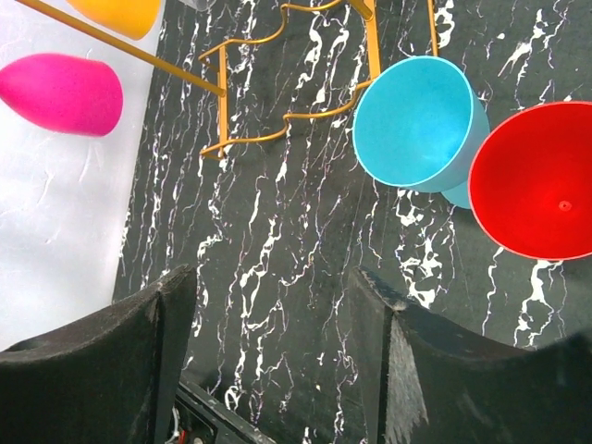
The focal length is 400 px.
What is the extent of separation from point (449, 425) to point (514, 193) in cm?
24.2

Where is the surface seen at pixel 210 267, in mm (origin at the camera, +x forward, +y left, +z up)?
(617, 132, -71)

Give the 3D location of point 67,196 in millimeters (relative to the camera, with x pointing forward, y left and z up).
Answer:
(729, 420, 47)

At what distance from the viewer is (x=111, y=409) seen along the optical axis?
3.05 inches

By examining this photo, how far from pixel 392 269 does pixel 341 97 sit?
0.719ft

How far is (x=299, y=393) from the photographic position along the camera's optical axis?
494 mm

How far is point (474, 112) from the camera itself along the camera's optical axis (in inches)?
9.36

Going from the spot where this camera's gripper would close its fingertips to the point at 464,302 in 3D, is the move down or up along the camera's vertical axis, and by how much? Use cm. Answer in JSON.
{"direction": "down", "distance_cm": 5.8}

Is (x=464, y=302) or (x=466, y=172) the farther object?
(x=464, y=302)

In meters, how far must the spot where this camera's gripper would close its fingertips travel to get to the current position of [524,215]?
0.204

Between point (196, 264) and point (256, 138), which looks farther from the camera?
point (196, 264)

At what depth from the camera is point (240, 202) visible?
589mm

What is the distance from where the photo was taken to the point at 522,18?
1.240ft

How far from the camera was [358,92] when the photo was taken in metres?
0.480

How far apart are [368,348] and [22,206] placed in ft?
2.461

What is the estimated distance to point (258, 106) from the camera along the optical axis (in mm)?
585

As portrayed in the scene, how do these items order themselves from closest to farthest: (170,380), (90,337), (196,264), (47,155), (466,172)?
(90,337), (170,380), (466,172), (196,264), (47,155)

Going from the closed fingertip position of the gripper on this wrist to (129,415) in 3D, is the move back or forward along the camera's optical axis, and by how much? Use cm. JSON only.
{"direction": "back", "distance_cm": 6.2}

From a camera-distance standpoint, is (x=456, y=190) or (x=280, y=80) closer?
(x=456, y=190)

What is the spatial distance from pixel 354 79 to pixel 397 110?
0.204 meters

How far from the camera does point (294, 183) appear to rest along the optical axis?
1.736 feet

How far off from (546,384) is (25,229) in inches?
32.08

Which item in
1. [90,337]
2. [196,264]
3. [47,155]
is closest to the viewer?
[90,337]

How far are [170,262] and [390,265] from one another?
405 mm

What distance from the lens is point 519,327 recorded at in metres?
0.354

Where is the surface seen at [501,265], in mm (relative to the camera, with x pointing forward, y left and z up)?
(368, -189, -40)

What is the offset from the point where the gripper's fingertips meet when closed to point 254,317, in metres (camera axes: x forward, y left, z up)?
(0.402, 0.047, -0.113)
